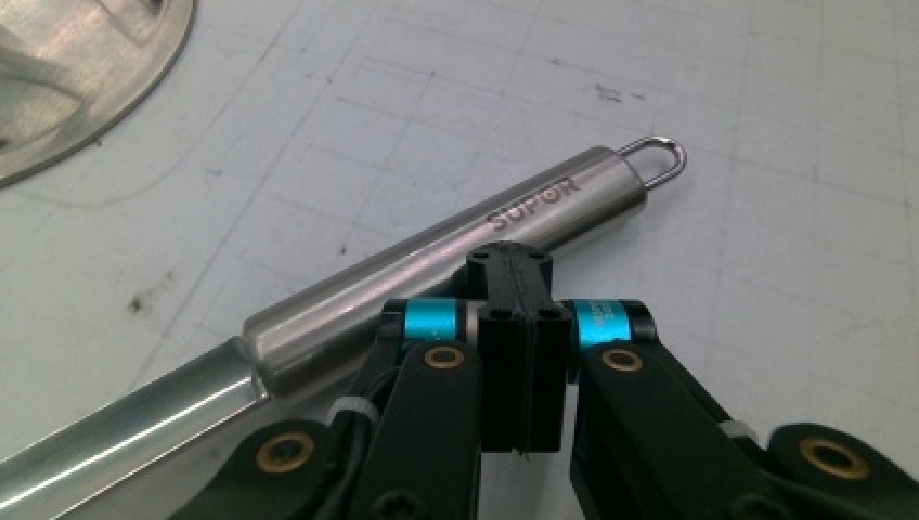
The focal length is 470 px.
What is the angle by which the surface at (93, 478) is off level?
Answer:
Roughly 35°.
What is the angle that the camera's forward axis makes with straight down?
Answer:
Roughly 26°.
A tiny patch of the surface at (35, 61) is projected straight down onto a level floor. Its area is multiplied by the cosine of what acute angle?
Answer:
Roughly 5°.
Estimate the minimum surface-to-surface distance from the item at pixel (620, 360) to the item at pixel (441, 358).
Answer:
Roughly 2 cm.
